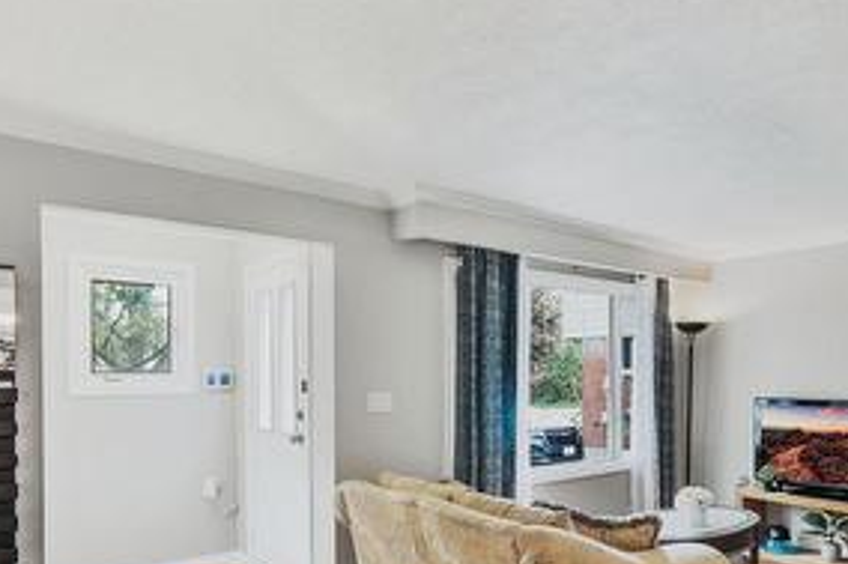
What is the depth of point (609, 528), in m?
2.471
